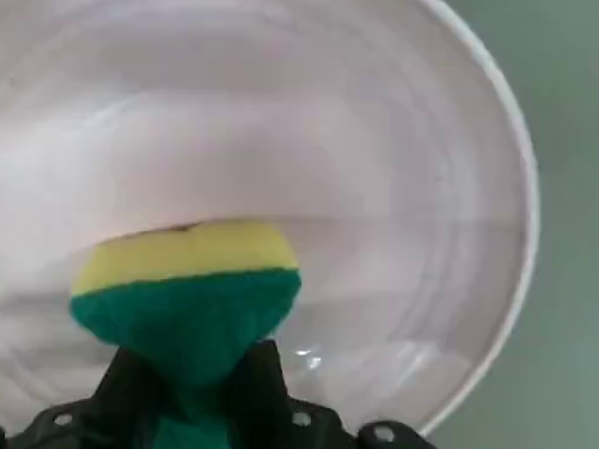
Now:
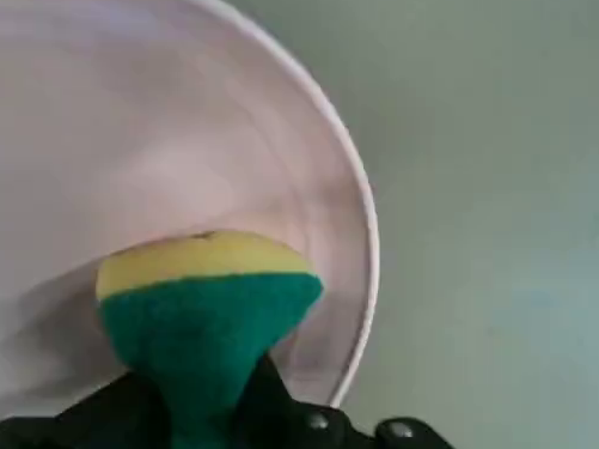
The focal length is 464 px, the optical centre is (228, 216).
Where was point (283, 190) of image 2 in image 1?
[442, 172]
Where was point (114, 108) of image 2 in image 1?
[296, 77]
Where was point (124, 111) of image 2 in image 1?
[305, 81]
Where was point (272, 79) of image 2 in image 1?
[450, 60]
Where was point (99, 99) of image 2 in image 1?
[285, 69]
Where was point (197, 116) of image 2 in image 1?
[370, 92]
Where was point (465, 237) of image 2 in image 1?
out of view
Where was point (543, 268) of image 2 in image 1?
out of view
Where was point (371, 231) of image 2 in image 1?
[530, 223]
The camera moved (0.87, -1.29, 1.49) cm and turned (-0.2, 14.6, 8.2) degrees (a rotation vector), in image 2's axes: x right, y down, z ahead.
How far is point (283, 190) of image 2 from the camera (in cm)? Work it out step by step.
Match in image 1: (442, 172)
Lens distortion: small
Corrected for the turn = (442, 172) rotated by (0.2, -14.6, -8.2) degrees = (304, 154)
Parallax in y = 154 - 190 = -36 px
Pixels from centre = 154 - 216 = -62 px
Depth = (focal length × move down - pixels from centre × move ahead) / parallax = (464 × (-1.29) - (-62) × 1.49) / (-36) = (-598.56 - (-92.38)) / (-36) = -506.18 / (-36) = 14.1 cm
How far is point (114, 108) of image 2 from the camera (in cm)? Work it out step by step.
Match in image 1: (296, 77)
Lens distortion: small
Corrected for the turn = (296, 77) rotated by (0.2, -14.6, -8.2) degrees = (157, 75)
Parallax in x = 157 - 114 = 43 px
Pixels from centre = 157 - 228 = -71 px
Depth = (focal length × move right - pixels from centre × move ahead) / parallax = (464 × 0.87 - (-71) × 1.49) / 43 = (403.68 - (-105.79)) / 43 = 509.47 / 43 = 11.8 cm
